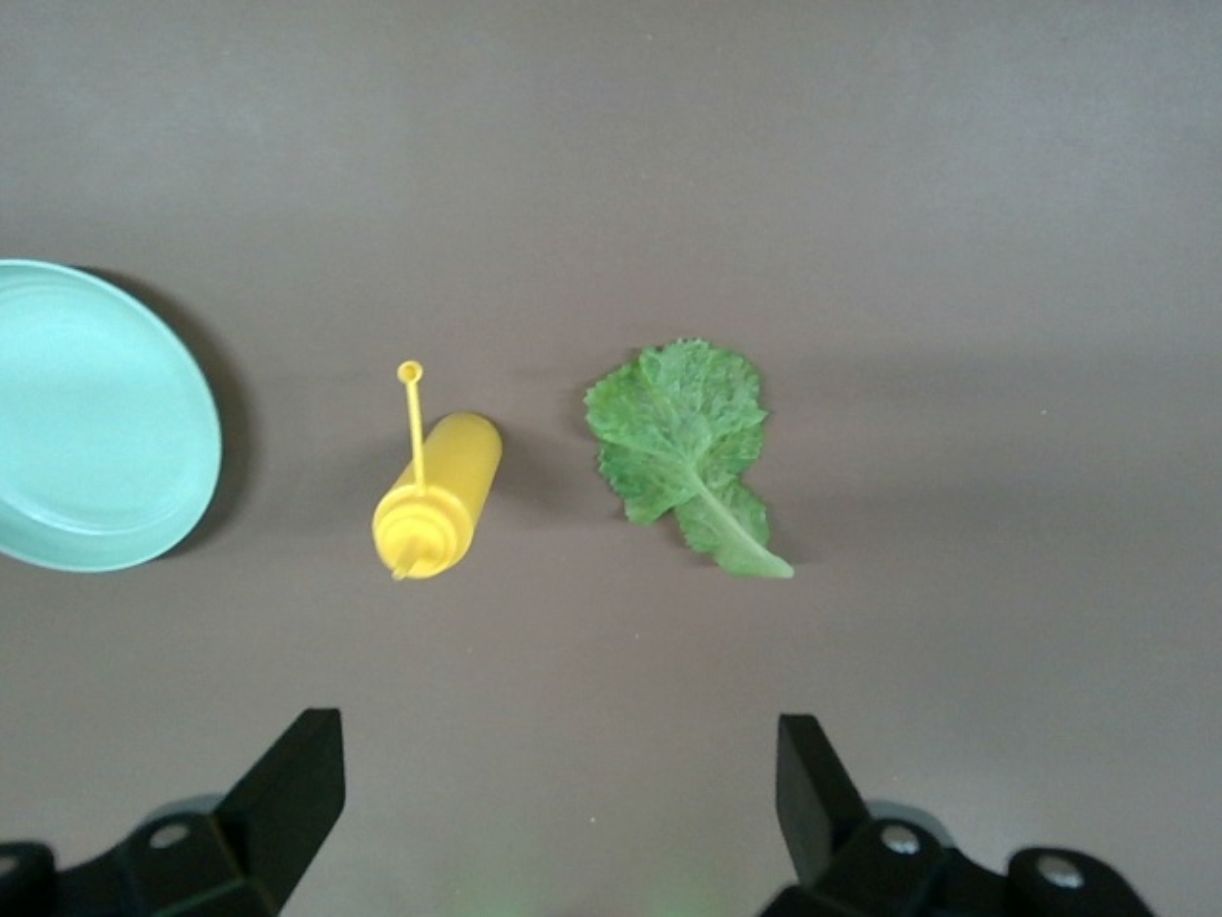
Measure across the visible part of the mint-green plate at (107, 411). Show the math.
Physical size ≈ 18.5 cm
Edge pixels: (110, 285), (110, 568)
Size in the image = 568 - 285 = 283 px
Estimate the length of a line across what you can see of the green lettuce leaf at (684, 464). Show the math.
Physical size ≈ 13.5 cm
Edge pixels: (665, 347), (699, 550)
Size in the image = √((699 - 665)² + (550 - 347)²) = 206 px
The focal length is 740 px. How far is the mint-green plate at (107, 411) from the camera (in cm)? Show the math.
Depth = focal length · physical size / size in the image = 740 · 18.5 / 283 = 48.4 cm
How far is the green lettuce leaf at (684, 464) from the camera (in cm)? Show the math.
Depth = focal length · physical size / size in the image = 740 · 13.5 / 206 = 48.5 cm
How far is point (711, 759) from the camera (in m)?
0.565
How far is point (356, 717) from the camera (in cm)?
54.9
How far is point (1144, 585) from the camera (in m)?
0.525
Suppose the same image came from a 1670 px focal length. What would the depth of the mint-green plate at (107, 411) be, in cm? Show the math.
Depth = focal length · physical size / size in the image = 1670 · 18.5 / 283 = 109.2 cm
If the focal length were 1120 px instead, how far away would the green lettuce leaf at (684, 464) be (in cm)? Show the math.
Depth = focal length · physical size / size in the image = 1120 · 13.5 / 206 = 73.4 cm
